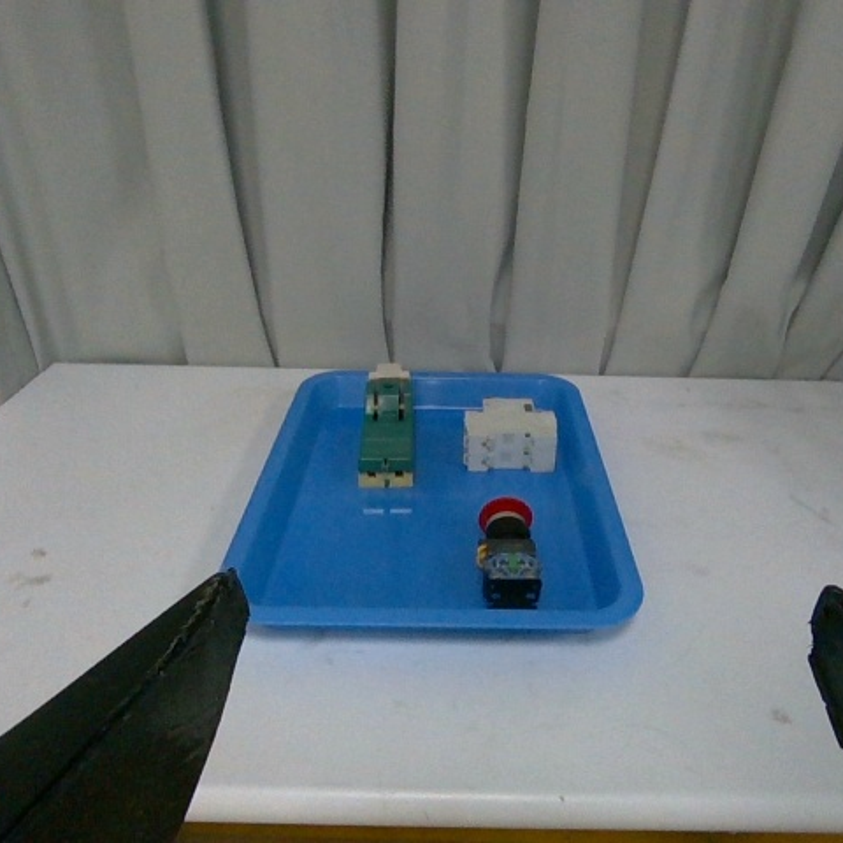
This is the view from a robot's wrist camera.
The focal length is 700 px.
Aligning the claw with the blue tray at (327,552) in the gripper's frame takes 98 mm left and 251 mm down.
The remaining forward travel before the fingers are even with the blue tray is 309 mm.
